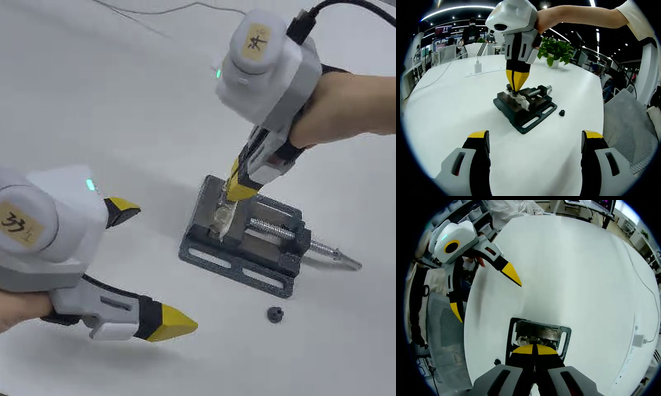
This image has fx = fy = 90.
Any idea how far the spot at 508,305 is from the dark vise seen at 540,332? Roughly 10.5 cm.
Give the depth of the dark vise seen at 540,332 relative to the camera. It's 13.9 cm away.
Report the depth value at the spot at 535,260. The spot at 535,260 sits about 21.1 cm away.
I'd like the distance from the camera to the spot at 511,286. I'd estimate 20.7 cm.
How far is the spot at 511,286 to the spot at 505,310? About 6.0 cm, straight-line.
